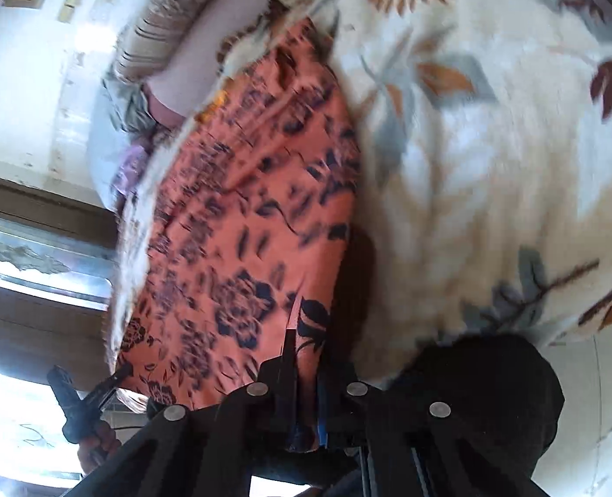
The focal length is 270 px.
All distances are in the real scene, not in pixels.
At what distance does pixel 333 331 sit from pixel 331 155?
0.12m

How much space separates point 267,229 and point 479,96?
187 mm

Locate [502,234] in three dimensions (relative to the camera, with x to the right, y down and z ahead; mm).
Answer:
(94, -8, 103)

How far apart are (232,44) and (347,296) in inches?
25.59

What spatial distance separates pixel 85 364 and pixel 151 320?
0.96 m

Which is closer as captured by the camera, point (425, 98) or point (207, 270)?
point (425, 98)

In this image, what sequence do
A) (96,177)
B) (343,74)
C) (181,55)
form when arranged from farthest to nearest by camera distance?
(96,177), (181,55), (343,74)

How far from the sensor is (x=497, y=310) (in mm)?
105

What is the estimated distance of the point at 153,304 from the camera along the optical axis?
39.7 centimetres

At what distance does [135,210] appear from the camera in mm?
811

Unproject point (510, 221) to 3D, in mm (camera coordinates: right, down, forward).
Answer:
(98, -14, 101)

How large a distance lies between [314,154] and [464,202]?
0.12 metres

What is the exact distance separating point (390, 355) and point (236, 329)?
13.5 cm

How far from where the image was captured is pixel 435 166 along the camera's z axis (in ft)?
0.43

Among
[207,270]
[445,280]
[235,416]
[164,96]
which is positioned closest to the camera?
[235,416]

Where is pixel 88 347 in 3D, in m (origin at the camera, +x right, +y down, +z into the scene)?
(-1.015, 0.441, 0.881)

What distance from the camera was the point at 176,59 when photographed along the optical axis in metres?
0.53

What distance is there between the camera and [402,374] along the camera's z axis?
136 millimetres

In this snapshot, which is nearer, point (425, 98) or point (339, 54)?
point (425, 98)

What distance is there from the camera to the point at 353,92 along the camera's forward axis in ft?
0.65

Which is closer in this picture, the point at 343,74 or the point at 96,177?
the point at 343,74

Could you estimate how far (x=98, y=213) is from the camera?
1189 millimetres

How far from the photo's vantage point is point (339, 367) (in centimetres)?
8.8
